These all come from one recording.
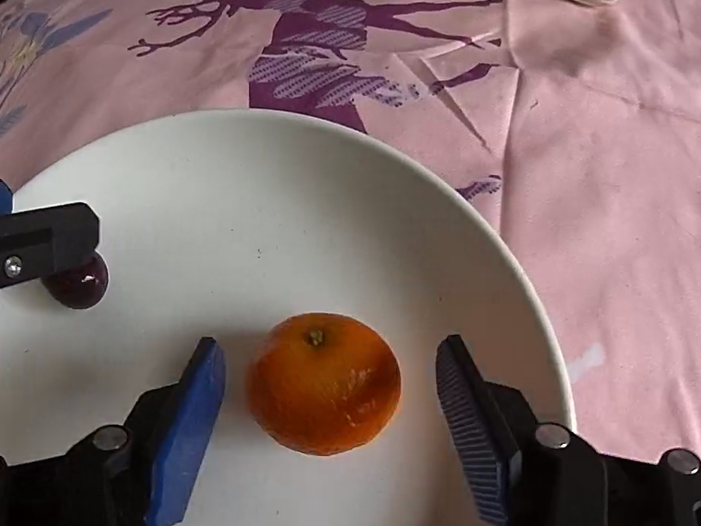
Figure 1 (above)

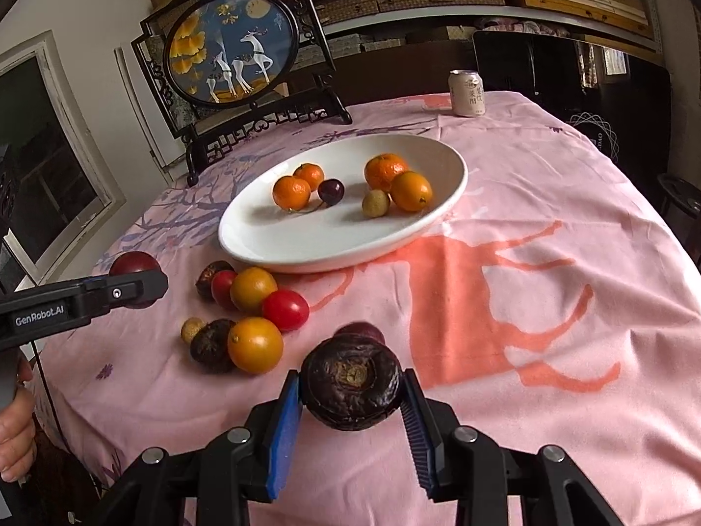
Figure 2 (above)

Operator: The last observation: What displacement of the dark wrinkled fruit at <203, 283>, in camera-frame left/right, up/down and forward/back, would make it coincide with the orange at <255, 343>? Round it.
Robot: Right: 3 in, down: 2 in, back: 3 in
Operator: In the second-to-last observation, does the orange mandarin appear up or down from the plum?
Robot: Down
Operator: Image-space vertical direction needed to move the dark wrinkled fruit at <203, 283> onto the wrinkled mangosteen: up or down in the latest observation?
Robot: Down
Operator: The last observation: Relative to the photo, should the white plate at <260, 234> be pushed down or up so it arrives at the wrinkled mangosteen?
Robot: Down
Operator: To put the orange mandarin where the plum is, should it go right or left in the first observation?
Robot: Left
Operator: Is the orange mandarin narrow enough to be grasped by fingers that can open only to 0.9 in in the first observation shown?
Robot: No
